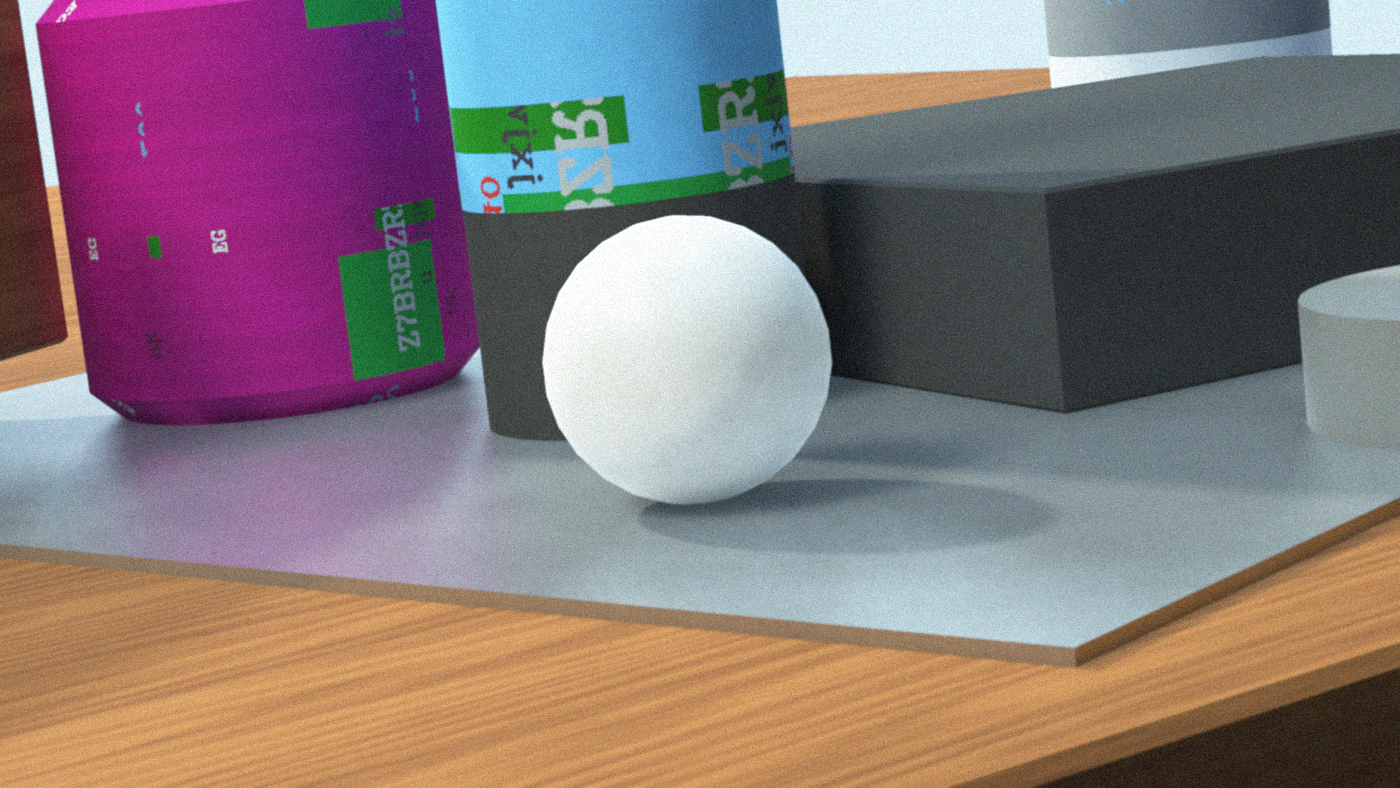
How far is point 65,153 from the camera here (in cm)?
56.1

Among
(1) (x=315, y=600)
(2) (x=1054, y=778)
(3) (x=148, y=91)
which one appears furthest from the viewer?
(3) (x=148, y=91)

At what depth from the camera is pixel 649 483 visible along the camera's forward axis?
41.5 cm

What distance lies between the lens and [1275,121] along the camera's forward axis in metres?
0.534

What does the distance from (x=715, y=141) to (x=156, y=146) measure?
0.121 m

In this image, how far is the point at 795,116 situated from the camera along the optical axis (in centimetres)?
128.8

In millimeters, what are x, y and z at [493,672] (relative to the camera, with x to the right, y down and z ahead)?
(-25, 34, 350)

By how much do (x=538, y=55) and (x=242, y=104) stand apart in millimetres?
84

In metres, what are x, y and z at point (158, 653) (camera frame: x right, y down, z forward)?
(-0.072, 0.034, 0.380)

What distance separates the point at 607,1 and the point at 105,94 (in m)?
0.120

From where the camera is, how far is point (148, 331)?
21.76 inches

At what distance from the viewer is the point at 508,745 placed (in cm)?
31.7

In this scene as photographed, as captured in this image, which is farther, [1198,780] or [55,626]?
[55,626]

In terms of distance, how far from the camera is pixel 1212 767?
0.987 feet

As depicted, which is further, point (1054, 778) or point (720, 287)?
point (720, 287)

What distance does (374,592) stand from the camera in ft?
1.311

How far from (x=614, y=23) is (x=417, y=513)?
0.093m
